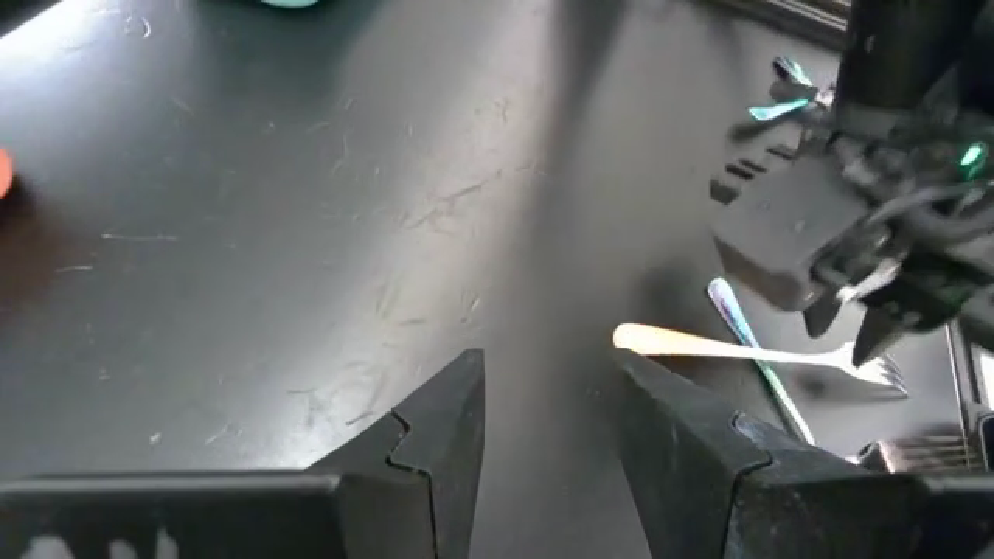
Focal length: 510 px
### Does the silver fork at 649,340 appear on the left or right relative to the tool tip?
right

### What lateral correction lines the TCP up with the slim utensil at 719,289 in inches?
5.3 inches right

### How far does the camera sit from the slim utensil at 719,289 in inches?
13.2 inches

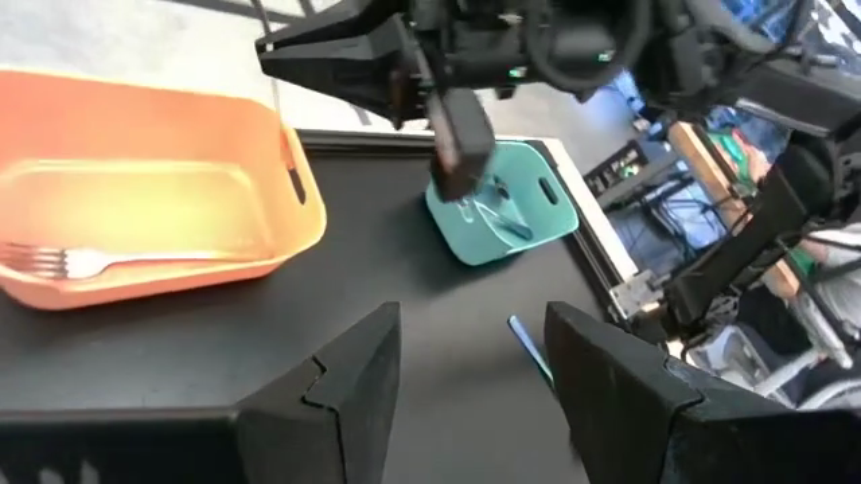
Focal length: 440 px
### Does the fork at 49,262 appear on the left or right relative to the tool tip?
left

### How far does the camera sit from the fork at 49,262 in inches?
11.3 inches

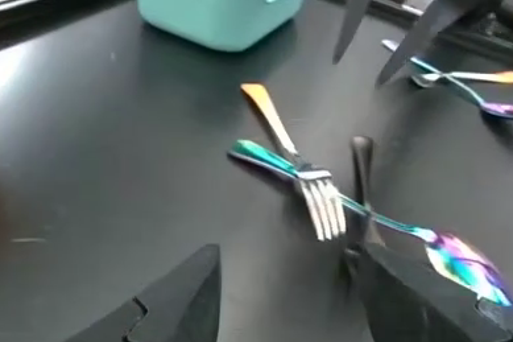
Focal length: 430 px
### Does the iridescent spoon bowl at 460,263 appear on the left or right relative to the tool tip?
right

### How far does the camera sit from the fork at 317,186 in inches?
11.0 inches

